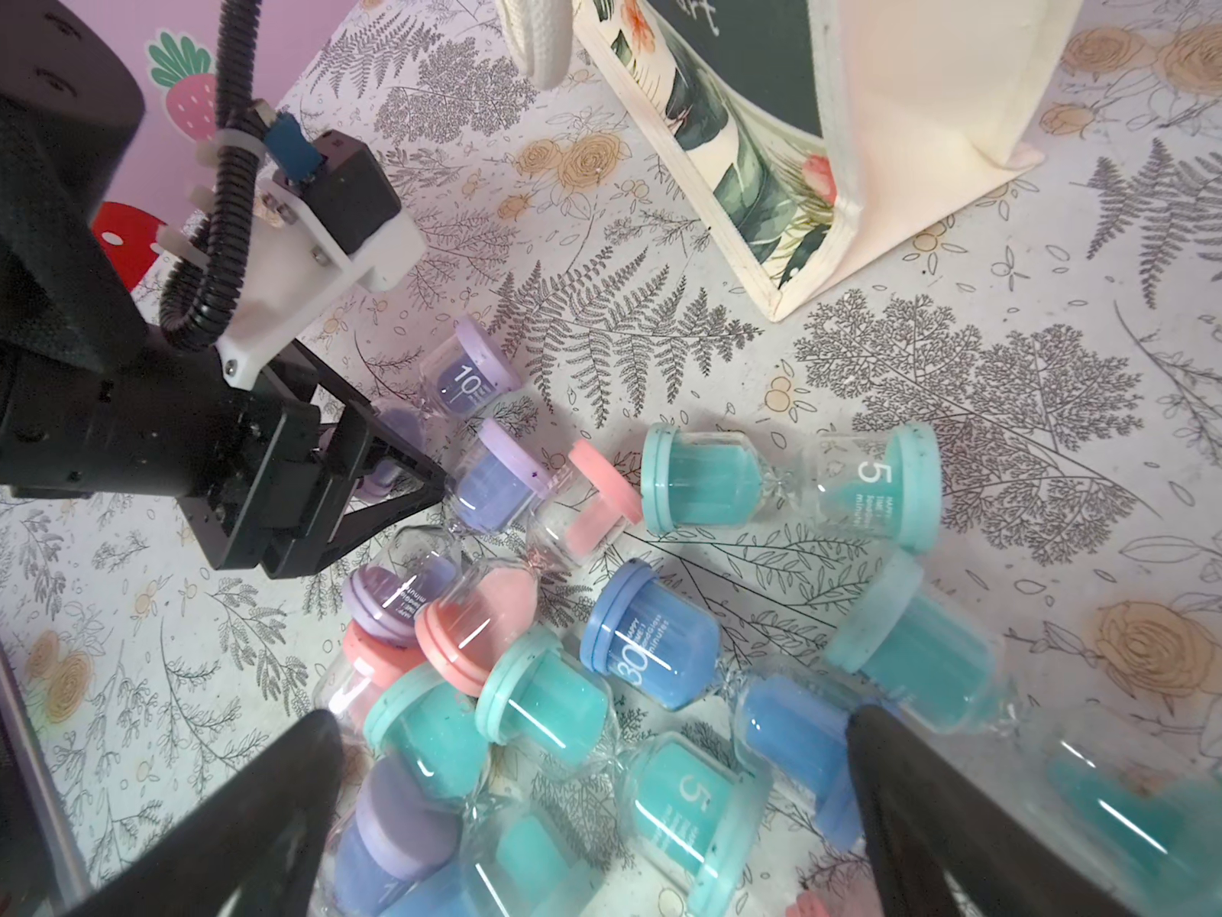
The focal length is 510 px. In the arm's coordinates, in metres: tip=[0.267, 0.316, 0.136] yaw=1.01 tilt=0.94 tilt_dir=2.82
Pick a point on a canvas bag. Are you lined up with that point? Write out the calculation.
Canvas bag: pixel (831, 122)
Spot straight below the gripper: (693, 726)
Error right in the picture ≈ 0.074 m
Error up in the picture ≈ 0.170 m
Picture right, in the arm's axes = (cos(yaw), sin(yaw)) = (cos(1.01), sin(1.01)) = (0.532, 0.847)
Picture up, in the arm's axes = (-sin(yaw), cos(yaw)) = (-0.847, 0.532)
Move = error right × picture right + error up × picture up = 0.074 × (0.532, 0.847) + 0.170 × (-0.847, 0.532) = (-0.105, 0.153) m
Target = tip + move = (0.267, 0.316) + (-0.105, 0.153) = (0.162, 0.469) m
Length of the move = √((-0.105)² + 0.153²) = 0.186 m
Lined up (within 0.02 m)? 0.186 ≥ 0.02, so no
